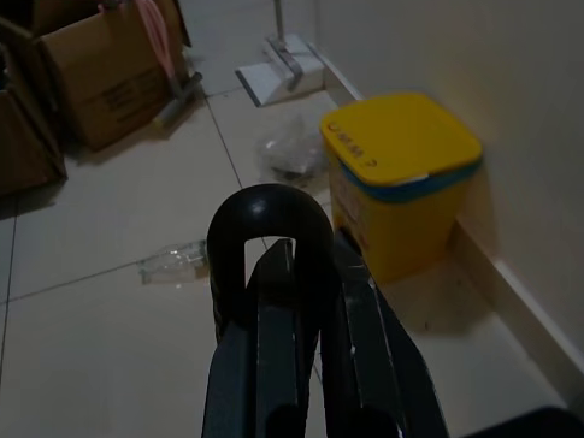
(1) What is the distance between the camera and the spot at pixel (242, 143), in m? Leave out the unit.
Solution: 1.17
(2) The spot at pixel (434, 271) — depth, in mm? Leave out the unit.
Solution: 923
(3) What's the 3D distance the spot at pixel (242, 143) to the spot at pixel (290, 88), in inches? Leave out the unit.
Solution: 8
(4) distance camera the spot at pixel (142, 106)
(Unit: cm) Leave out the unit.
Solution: 122
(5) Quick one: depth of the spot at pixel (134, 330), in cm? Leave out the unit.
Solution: 88
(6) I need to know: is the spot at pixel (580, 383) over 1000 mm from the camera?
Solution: no
